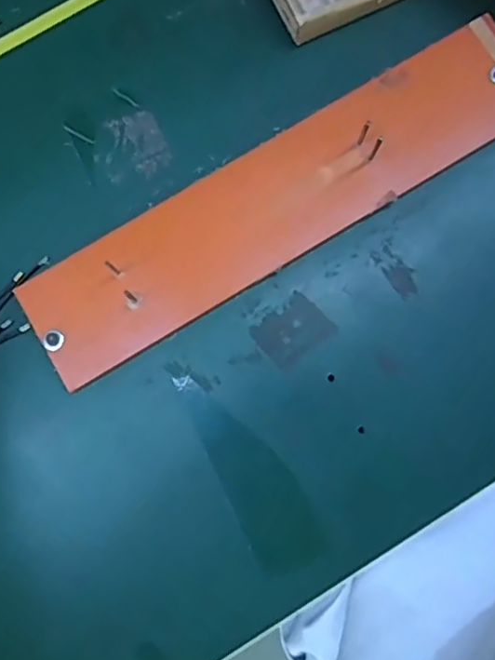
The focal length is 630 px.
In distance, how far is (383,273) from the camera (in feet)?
1.284

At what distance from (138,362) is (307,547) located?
0.145 m

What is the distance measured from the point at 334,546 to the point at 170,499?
3.87 inches

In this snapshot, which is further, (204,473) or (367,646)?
(204,473)

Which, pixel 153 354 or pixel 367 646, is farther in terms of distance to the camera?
pixel 153 354

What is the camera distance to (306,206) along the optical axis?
383mm

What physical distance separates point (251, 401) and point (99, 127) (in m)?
0.199

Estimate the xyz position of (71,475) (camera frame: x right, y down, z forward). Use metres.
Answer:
(-0.107, 0.088, 0.388)

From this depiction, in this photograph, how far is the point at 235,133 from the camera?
0.402m

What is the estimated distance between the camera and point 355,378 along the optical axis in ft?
1.277

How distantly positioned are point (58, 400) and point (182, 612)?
5.60 inches

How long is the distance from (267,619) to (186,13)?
0.375 metres

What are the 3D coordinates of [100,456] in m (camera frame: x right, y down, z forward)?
(-0.089, 0.076, 0.388)

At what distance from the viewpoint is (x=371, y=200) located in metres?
0.388

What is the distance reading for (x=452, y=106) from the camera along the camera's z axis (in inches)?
15.55

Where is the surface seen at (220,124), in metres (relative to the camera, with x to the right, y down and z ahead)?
(-0.017, -0.133, 0.401)

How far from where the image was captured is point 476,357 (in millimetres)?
397

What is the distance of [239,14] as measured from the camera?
40.7cm

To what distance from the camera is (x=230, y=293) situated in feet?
1.260

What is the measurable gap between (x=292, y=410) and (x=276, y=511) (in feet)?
0.190
